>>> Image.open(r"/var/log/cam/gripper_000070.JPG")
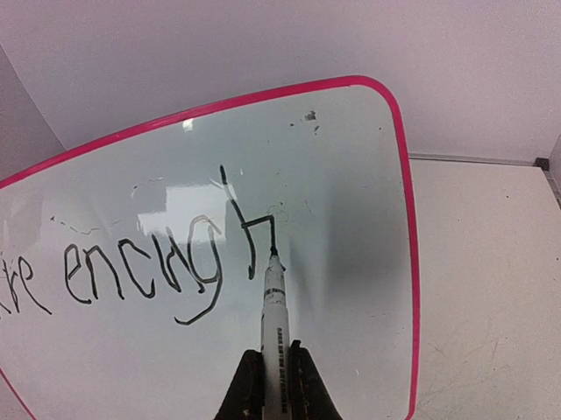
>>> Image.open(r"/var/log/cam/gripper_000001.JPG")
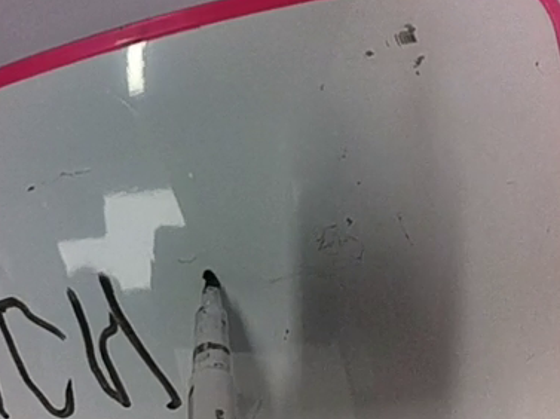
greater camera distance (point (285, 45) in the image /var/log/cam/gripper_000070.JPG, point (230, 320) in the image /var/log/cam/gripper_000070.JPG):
point (285, 45) in the image /var/log/cam/gripper_000070.JPG
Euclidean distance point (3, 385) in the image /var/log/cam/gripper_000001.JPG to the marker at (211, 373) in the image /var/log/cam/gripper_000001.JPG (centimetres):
8
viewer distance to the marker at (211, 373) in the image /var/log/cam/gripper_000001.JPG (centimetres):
10
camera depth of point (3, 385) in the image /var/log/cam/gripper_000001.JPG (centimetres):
14
